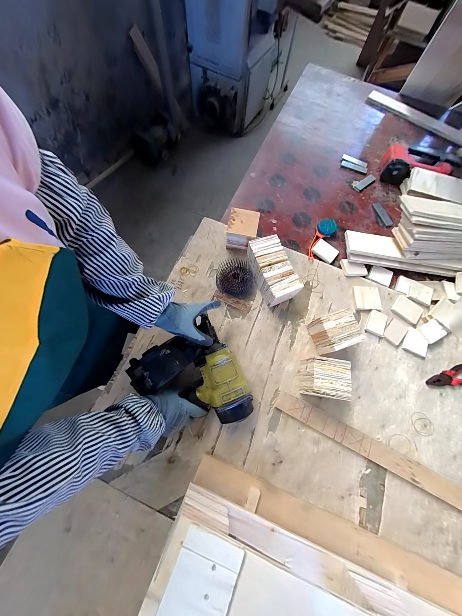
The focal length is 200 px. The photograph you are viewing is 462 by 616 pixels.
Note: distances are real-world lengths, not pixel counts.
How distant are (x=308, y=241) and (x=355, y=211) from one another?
0.238m

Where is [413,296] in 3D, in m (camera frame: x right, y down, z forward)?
(0.591, -0.038, 0.644)

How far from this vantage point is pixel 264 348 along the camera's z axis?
57.6cm

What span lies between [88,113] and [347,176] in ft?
5.905

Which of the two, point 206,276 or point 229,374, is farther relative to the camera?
point 206,276

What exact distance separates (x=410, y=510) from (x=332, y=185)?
3.392ft

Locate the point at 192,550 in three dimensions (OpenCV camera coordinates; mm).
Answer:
(-60, 381, 311)

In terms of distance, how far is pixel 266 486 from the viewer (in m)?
0.466

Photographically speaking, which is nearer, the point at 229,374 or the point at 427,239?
the point at 229,374

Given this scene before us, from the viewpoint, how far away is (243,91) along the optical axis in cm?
182.0

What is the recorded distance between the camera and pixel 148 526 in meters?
0.445

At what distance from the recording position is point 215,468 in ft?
1.534

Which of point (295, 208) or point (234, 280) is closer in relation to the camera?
point (234, 280)

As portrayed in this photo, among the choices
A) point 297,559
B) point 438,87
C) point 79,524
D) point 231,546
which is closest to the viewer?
point 231,546

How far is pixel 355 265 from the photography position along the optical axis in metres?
0.665

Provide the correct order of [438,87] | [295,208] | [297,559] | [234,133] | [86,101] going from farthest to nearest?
1. [234,133]
2. [86,101]
3. [438,87]
4. [295,208]
5. [297,559]

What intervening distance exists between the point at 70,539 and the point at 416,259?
116.9 centimetres

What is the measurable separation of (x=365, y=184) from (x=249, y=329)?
2.529 feet

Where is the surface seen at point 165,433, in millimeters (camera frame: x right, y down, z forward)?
(-140, 268, 424)

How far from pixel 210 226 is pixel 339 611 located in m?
0.892

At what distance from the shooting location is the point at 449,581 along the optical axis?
0.417 m

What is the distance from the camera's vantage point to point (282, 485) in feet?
1.552

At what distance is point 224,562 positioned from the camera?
309 millimetres
